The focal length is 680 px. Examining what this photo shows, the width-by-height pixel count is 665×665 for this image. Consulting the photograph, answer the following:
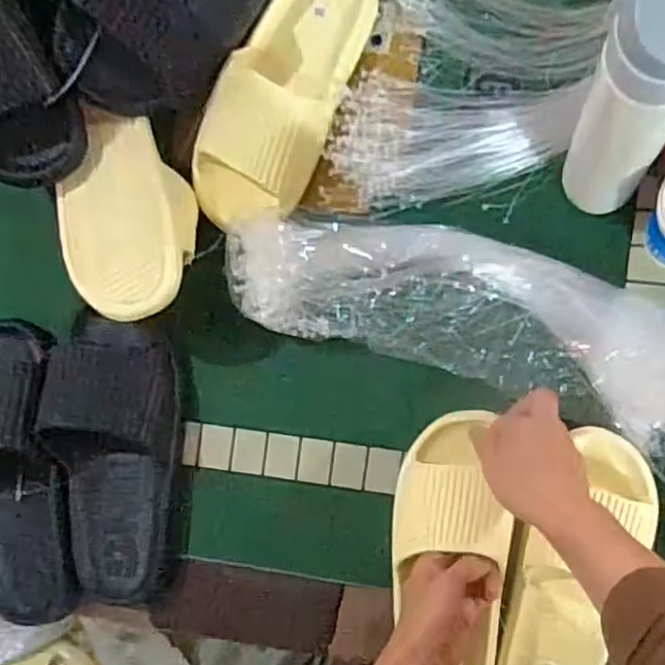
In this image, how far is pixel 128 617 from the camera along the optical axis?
68.1cm

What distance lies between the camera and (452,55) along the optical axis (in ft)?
2.112

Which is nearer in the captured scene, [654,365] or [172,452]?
[654,365]

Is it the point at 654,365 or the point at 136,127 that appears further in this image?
the point at 136,127

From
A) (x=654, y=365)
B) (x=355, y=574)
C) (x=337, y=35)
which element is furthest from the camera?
(x=337, y=35)

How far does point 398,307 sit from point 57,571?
38.2 cm

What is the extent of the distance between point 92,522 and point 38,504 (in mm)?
49

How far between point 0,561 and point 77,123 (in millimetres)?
382

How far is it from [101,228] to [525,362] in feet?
1.217

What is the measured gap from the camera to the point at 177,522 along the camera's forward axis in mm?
613

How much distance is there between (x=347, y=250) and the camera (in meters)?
0.587

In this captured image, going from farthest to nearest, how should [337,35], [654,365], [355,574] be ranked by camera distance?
[337,35] > [355,574] > [654,365]

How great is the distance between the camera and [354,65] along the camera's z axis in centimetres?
65.2

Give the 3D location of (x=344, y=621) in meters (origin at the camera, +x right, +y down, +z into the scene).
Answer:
(0.011, 0.263, 0.579)

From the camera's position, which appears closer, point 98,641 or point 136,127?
point 136,127

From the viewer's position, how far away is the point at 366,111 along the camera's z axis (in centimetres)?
63.3

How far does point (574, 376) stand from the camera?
1.833ft

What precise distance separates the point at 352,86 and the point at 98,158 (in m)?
0.225

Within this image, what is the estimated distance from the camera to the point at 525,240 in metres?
0.611

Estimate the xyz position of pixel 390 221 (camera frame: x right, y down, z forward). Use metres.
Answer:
(0.055, -0.093, 0.626)

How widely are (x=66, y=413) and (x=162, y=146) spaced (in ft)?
0.810

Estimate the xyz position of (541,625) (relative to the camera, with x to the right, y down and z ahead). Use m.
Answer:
(0.181, 0.253, 0.532)

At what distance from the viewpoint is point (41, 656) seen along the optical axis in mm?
799
